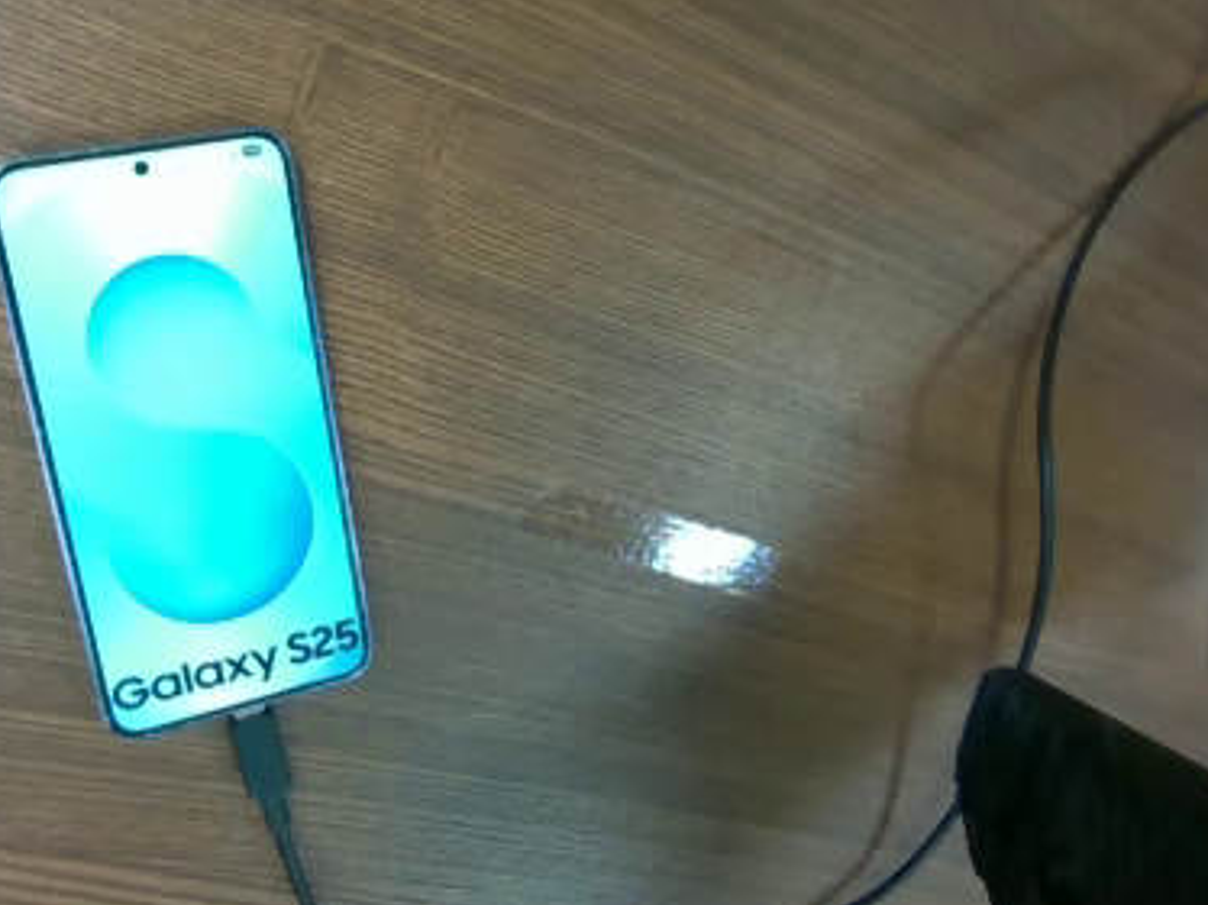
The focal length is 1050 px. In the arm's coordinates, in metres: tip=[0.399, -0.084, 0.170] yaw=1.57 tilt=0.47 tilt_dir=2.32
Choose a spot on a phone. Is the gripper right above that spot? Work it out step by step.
Phone: pixel (185, 425)
Going straight down, the gripper lands at: (223, 388)
Error right in the image ~ -0.009 m
Error up in the image ~ -0.009 m
Image right, in the arm's axes = (cos(yaw), sin(yaw)) = (cos(1.57), sin(1.57)) = (0.001, 1.000)
Image up, in the arm's axes = (-sin(yaw), cos(yaw)) = (-1.000, 0.001)
Move = error right * image right + error up * image up = -0.009 * (0.001, 1.000) + (-0.009) * (-1.000, 0.001) = (0.009, -0.009) m
Goal = tip + move = (0.399, -0.084) + (0.009, -0.009) = (0.408, -0.093) m
Distance to move = sqrt(0.009**2 + (-0.009)**2) = 0.013 m
Lined up (within 0.02 m)? 0.013 < 0.02, so yes
